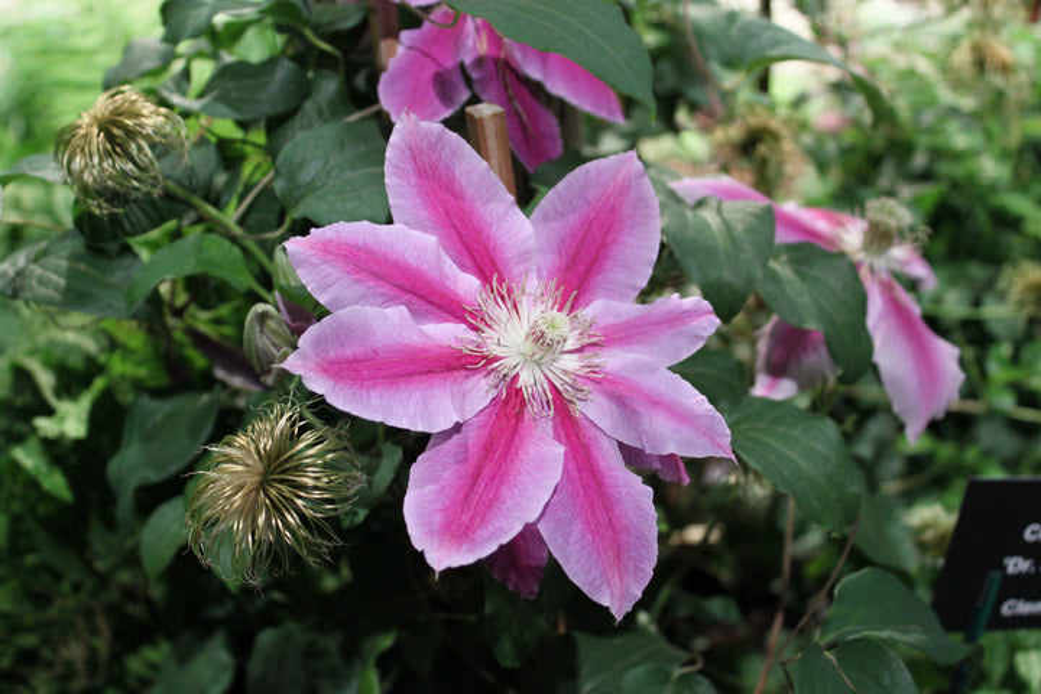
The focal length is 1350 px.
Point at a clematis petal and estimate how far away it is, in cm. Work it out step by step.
Position in the image: (599, 518)
Opposite edges: (564, 402), (622, 616)
Size in pixels = √((622 - 564)² + (616 - 402)²) = 222 px
Physical size ≈ 6.1 cm
Depth = focal length · physical size / size in pixels = 1350 · 6.1 / 222 = 37.1 cm
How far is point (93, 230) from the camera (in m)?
0.450
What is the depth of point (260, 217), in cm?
47.6
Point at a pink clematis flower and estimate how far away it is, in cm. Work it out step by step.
Position in the image: (512, 360)
Opposite edges: (391, 139), (642, 590)
Size in pixels = √((642 - 391)² + (590 - 139)²) = 516 px
Physical size ≈ 14.6 cm
Depth = focal length · physical size / size in pixels = 1350 · 14.6 / 516 = 38.2 cm
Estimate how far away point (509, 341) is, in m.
0.391
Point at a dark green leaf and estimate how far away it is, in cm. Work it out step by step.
Position in the image: (888, 616)
Opposite edges: (836, 596), (972, 649)
Size in pixels = √((972 - 836)² + (649 - 596)²) = 146 px
Physical size ≈ 4.8 cm
Depth = focal length · physical size / size in pixels = 1350 · 4.8 / 146 = 44.4 cm
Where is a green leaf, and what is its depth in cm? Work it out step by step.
Position in the image: (771, 49)
Opposite edges: (693, 18), (892, 110)
Size in pixels = √((892 - 693)² + (110 - 18)²) = 219 px
Physical size ≈ 9.2 cm
Depth = focal length · physical size / size in pixels = 1350 · 9.2 / 219 = 56.7 cm
